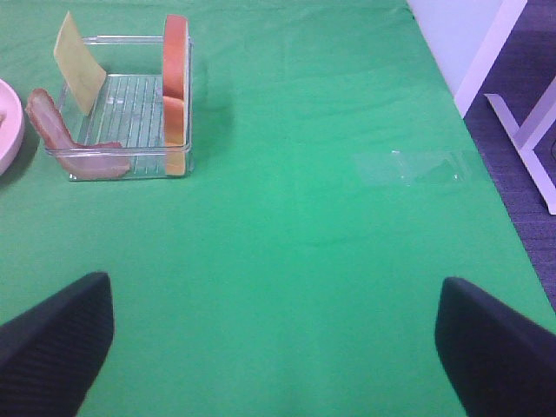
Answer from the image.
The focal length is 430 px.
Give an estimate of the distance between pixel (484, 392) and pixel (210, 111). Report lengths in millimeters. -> Roughly 456 mm in a straight line.
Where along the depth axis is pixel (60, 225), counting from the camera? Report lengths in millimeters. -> Around 405 mm.
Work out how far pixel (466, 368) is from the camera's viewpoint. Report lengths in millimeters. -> Its depth is about 107 mm.
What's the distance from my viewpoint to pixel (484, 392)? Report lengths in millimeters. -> Around 100 mm.
